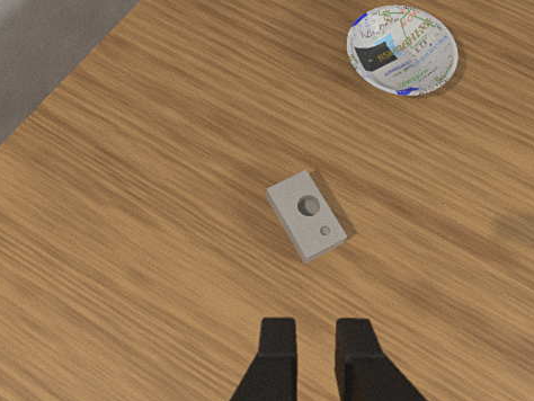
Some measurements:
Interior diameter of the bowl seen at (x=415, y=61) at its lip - 11.6 centimeters
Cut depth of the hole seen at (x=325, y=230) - 0.4 centimeters
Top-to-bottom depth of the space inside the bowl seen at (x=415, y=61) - 3.0 centimeters
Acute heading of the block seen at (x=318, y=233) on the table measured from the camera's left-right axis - 62 deg
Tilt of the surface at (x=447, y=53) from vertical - 38 deg
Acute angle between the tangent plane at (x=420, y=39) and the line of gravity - 47 deg
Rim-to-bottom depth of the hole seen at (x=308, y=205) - 1.4 centimeters
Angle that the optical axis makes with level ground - 68 deg
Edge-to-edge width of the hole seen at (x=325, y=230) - 1.0 centimeters
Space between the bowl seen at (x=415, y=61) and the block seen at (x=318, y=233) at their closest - 12.0 centimeters
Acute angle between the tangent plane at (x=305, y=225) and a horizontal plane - 0 deg
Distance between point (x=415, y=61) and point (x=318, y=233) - 25.2 centimeters
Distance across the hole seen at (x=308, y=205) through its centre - 2.2 centimeters
